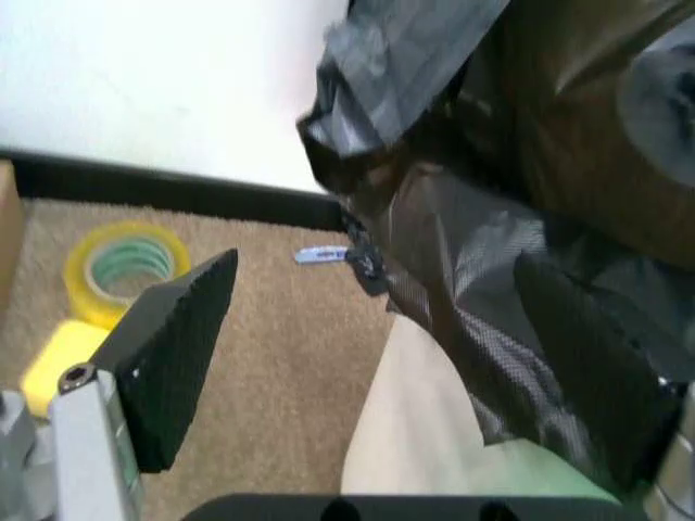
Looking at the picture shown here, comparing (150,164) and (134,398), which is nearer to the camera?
(134,398)

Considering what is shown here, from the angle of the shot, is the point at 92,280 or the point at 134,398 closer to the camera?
the point at 134,398

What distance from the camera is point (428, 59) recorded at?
172 millimetres

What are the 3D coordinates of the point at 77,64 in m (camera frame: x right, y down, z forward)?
(-0.293, -0.164, 0.383)

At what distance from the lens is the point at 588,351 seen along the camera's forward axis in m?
0.092

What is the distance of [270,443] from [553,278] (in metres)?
0.335

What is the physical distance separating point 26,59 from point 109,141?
91mm

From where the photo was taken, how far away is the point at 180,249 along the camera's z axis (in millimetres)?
415

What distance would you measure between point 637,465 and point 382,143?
14.6 cm

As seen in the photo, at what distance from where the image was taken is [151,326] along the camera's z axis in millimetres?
83

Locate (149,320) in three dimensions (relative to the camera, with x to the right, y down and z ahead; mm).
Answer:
(-48, 10, 85)

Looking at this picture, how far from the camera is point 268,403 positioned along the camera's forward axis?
15.73 inches

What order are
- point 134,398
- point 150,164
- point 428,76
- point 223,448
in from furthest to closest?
1. point 150,164
2. point 223,448
3. point 428,76
4. point 134,398

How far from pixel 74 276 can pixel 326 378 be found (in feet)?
0.925

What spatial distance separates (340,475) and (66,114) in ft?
1.432

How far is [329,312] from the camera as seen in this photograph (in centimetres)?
50.6

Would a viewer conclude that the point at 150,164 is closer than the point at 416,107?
No

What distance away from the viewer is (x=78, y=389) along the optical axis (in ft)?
0.225

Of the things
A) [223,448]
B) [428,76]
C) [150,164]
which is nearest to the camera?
[428,76]

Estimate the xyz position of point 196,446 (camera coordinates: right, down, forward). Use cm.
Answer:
(-14.6, 13.4, 34.3)

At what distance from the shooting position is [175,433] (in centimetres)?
8.5

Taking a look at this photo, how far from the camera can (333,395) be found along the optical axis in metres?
0.432

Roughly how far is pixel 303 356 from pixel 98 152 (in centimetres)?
31.8
